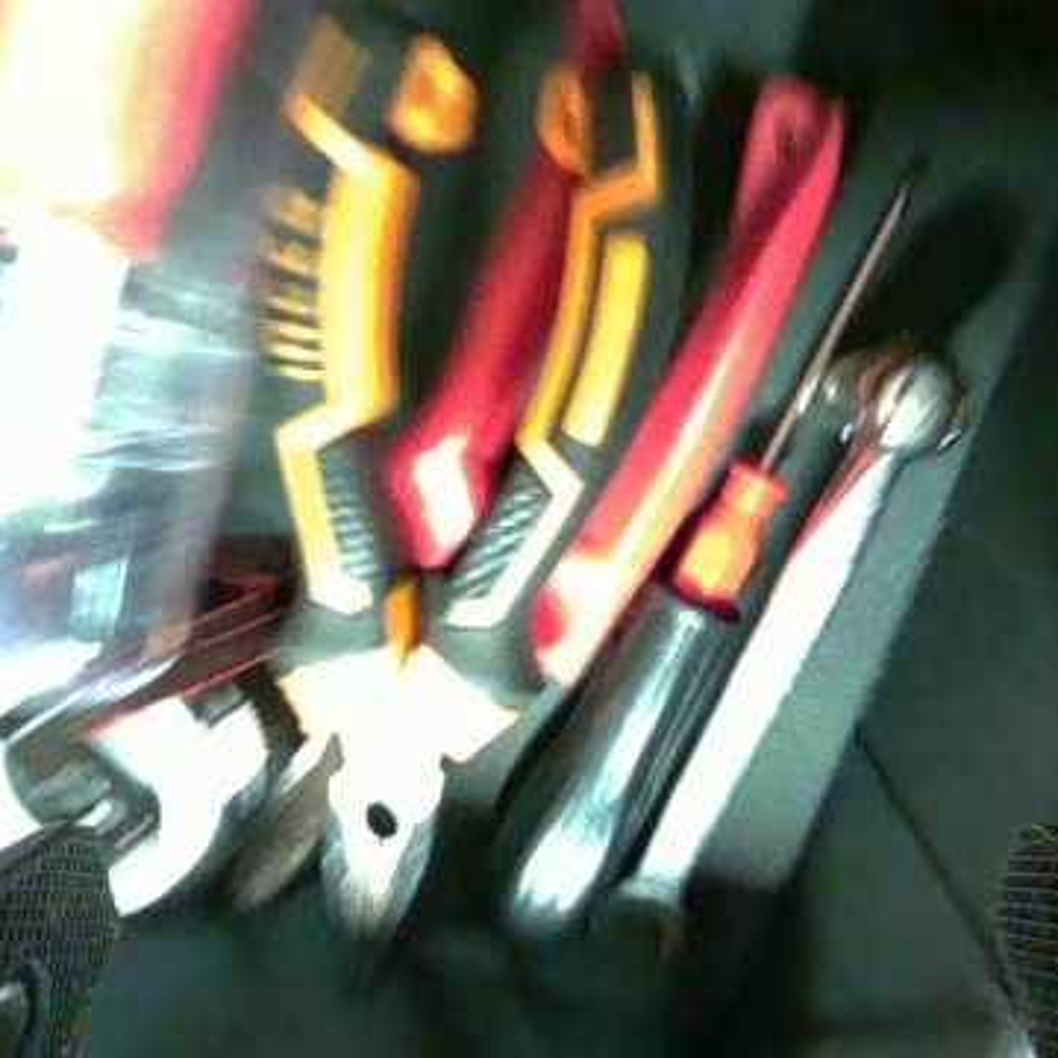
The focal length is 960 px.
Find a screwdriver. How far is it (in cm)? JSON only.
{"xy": [727, 539], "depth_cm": 15.4}
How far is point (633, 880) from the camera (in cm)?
18.1
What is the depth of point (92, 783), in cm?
14.8
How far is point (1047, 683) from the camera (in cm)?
12.3
